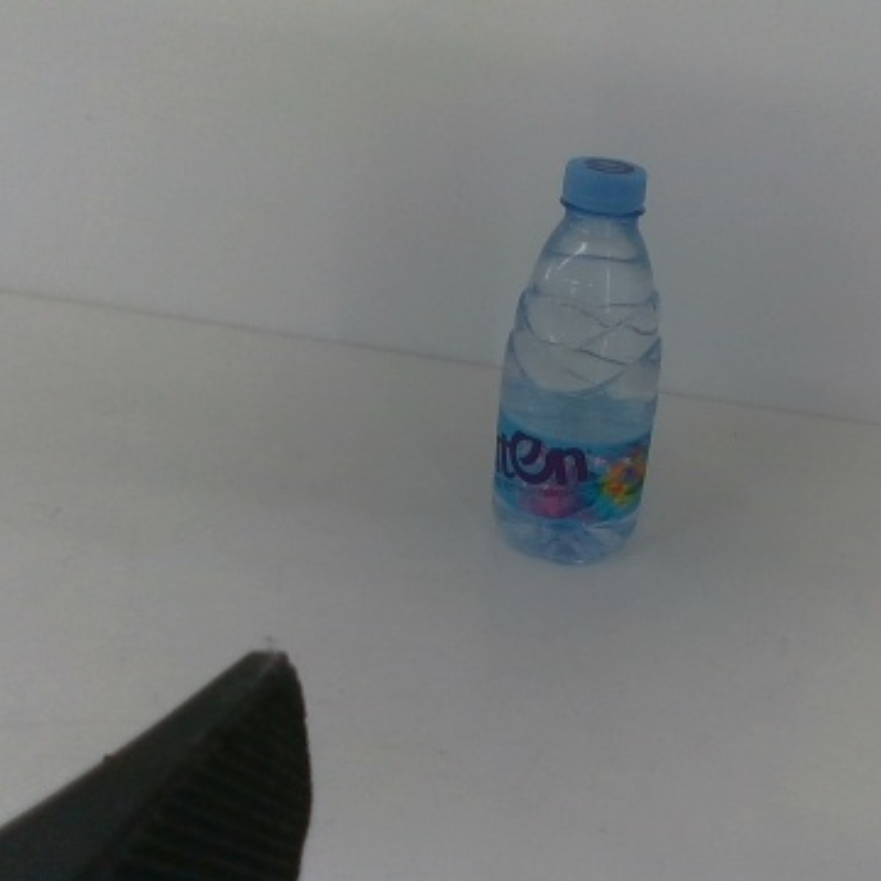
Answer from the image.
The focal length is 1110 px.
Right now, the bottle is 12 inches from the gripper tips.
